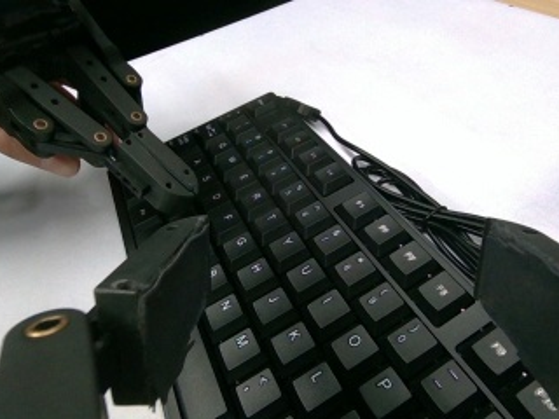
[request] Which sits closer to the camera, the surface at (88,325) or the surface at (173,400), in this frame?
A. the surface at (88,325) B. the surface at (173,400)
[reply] A. the surface at (88,325)
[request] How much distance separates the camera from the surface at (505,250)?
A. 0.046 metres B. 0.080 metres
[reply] B. 0.080 metres
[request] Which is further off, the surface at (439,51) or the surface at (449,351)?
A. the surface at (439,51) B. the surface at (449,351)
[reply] A. the surface at (439,51)
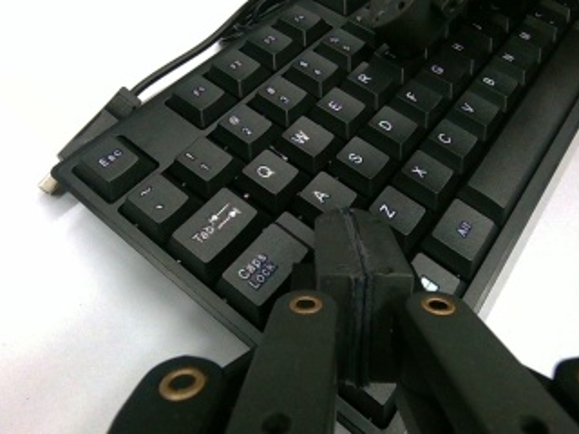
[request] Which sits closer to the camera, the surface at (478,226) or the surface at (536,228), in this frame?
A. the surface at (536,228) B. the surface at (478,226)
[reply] B. the surface at (478,226)
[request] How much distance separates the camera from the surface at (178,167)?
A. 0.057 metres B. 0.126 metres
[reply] B. 0.126 metres
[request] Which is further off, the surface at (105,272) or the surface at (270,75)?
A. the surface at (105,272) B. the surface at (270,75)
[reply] B. the surface at (270,75)
